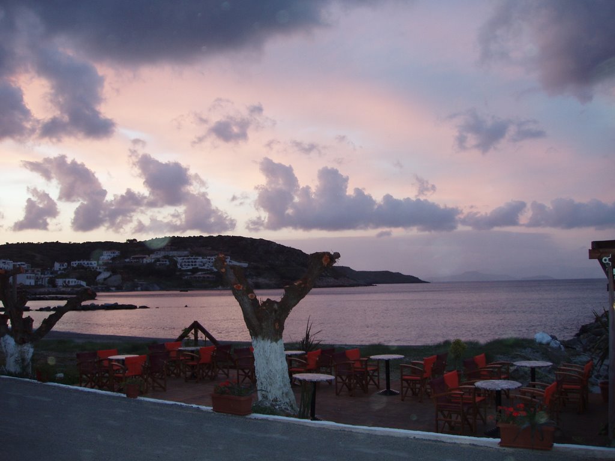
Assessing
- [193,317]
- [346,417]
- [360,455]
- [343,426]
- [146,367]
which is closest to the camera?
[360,455]

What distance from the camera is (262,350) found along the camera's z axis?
757 cm

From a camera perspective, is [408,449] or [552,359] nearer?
[408,449]

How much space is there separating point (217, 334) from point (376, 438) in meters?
36.3

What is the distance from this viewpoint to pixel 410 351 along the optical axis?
1655 centimetres

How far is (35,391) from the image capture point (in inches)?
368

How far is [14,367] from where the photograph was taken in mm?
11531

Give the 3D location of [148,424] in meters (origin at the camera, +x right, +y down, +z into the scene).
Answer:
(-1.96, 2.39, 6.83)

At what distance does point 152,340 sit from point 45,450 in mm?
25472

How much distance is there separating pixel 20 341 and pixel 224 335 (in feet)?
96.1

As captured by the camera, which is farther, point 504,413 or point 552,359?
point 552,359

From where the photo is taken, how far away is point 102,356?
11.2m

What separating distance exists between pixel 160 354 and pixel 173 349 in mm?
2515

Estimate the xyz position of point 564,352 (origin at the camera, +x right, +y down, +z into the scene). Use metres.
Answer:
(9.13, 4.31, 19.59)

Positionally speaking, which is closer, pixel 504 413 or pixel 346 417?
pixel 504 413

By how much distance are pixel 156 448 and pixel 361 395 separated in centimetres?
444

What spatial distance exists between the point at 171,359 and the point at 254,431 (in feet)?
18.7

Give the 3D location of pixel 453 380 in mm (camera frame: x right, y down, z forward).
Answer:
(1980, 2037, 7480)

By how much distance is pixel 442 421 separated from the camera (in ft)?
23.9

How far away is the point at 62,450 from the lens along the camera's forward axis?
571 centimetres

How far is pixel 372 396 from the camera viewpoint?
30.5 ft

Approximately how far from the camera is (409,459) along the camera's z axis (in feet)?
17.0

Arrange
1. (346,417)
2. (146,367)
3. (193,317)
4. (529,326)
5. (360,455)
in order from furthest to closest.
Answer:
(193,317) → (529,326) → (146,367) → (346,417) → (360,455)
